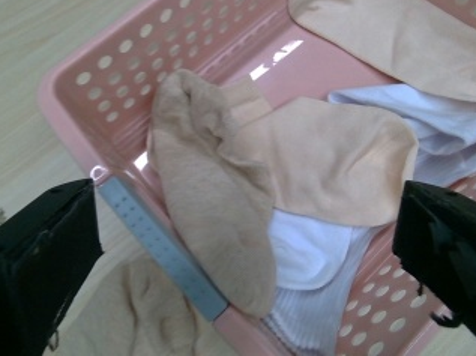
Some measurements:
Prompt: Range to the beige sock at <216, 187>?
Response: around 201 mm

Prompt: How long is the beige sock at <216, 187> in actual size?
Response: around 147 mm

